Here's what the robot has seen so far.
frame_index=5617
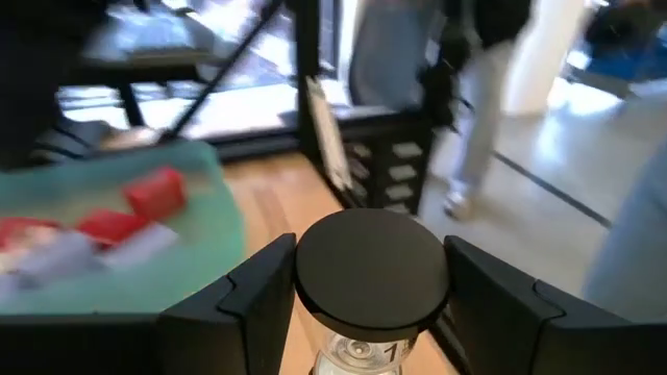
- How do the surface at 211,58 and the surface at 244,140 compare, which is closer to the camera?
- The surface at 244,140
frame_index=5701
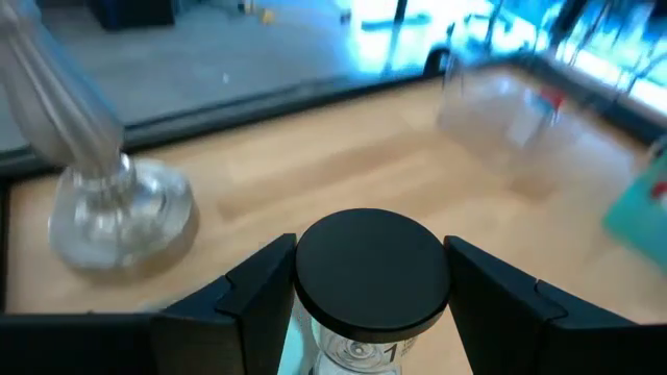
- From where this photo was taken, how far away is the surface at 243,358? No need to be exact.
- Approximately 6 centimetres
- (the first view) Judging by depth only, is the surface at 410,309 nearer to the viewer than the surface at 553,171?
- Yes
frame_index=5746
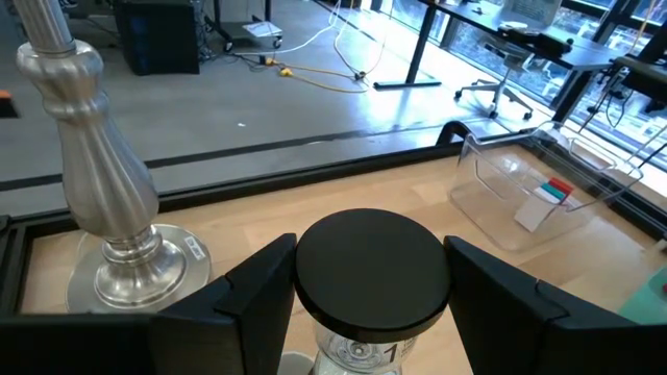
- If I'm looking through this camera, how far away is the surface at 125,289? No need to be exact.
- Approximately 30 centimetres
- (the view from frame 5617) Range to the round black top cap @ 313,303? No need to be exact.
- Approximately 9 centimetres
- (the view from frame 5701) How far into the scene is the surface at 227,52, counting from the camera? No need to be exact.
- Approximately 233 centimetres
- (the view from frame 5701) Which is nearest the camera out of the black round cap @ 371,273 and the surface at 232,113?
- The black round cap @ 371,273
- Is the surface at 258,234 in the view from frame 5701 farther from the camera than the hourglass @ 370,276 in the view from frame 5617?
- Yes
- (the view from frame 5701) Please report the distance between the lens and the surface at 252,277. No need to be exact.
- Approximately 7 centimetres
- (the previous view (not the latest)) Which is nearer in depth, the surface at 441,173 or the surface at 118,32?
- The surface at 441,173
